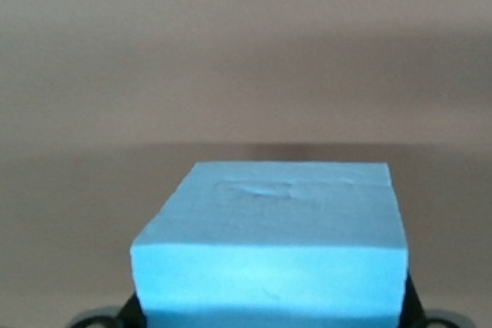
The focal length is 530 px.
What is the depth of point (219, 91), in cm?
21.4
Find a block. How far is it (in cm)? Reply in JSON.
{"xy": [270, 264], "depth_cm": 12.0}
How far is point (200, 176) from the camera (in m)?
0.166
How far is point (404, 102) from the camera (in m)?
0.216
